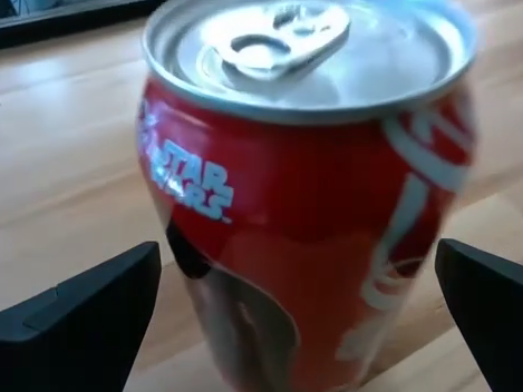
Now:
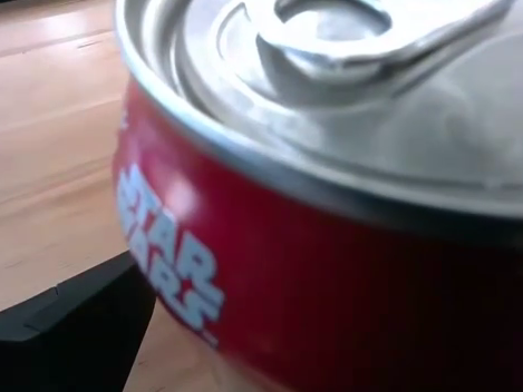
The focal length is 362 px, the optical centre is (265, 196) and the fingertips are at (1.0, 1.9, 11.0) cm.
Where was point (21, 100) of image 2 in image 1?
[27, 126]
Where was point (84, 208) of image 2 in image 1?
[87, 207]
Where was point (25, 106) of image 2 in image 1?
[30, 130]
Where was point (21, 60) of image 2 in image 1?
[23, 95]
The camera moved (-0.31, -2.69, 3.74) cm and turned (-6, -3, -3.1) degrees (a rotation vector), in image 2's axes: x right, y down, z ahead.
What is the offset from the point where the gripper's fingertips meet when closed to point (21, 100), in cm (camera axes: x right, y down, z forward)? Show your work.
In image 1: (27, 126)
Lens distortion: small
With the camera's turn undone = (27, 126) rotated by (6, 3, 3.1) degrees = (52, 76)
Shift in x = 52 - 21 = 31 px
Pixels from centre = 52 - 265 = -213 px
Depth = (focal length * move right - pixels from centre * move ahead) / shift = (362 * (-0.31) - (-213) * 3.74) / 31 = (-112.22 - (-796.62)) / 31 = 684.4 / 31 = 22.1 cm
Right of the camera: about -15.1 cm
Down from the camera: about -5.9 cm
From the fingertips = (right, down, depth) - fingertips = (-15.1, -5.9, 22.1) - (1.0, 1.9, 11.0) = (-16.1, -7.8, 11.1) cm
Would the fingertips close on that exact spot? no
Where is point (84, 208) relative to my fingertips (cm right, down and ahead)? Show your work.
In image 1: (87, 207)
Lens distortion: small
With the camera's turn undone = (87, 207) rotated by (6, 3, 3.1) degrees = (110, 160)
Shift in y = 160 - 208 = -48 px
Pixels from centre = 160 - 196 = -36 px
Depth = (focal length * move down - pixels from centre * move ahead) / shift = (362 * (-2.69) - (-36) * 3.74) / (-48) = (-973.78 - (-134.64)) / (-48) = -839.14 / (-48) = 17.5 cm
Right of the camera = (x - centre x) * depth / focal length = (84 - 265) * 17.5 / 362 = -8.8 cm
Down from the camera = (y - centre y) * depth / focal length = (208 - 196) * 17.5 / 362 = 0.6 cm
From the fingertips = (right, down, depth) - fingertips = (-8.8, 0.6, 17.5) - (1.0, 1.9, 11.0) = (-9.8, -1.3, 6.5) cm
Would the fingertips close on that exact spot? no
